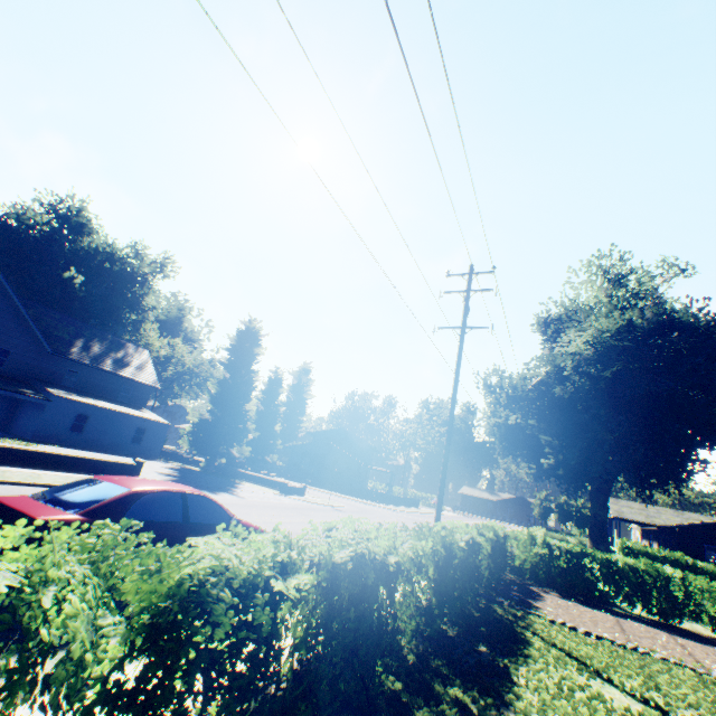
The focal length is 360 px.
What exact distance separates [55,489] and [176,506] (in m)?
1.76

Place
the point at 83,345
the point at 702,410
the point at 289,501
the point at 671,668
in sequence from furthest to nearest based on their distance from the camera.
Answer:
the point at 83,345 > the point at 702,410 > the point at 289,501 > the point at 671,668

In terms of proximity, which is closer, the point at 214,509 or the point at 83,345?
the point at 214,509

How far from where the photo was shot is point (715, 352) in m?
26.8

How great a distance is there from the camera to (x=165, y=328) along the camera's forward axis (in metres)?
71.1

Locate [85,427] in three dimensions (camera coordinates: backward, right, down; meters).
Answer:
(-28.97, -22.04, 5.66)

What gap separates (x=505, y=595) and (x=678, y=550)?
3987 cm

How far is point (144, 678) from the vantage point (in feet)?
5.92

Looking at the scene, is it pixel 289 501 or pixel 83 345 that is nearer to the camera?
pixel 289 501

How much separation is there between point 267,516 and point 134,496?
11.6 metres

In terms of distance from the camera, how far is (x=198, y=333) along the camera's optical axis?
7669 centimetres

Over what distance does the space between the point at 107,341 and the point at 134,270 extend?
14.1 metres

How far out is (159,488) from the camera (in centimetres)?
596

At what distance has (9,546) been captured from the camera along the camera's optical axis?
7.07ft

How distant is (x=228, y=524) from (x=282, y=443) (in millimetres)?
75893

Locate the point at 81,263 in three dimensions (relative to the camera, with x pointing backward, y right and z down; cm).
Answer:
(-4803, -3715, -1268)

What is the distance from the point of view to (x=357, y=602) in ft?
13.1

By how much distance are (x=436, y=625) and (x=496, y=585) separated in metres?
7.35

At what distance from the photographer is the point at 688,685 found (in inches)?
279

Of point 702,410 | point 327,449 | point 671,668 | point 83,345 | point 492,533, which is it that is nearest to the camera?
point 671,668

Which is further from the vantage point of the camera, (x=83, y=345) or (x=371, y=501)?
(x=371, y=501)

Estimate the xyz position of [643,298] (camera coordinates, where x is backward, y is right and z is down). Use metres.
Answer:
(-24.83, 19.82, -4.15)

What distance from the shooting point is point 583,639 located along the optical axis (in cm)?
842
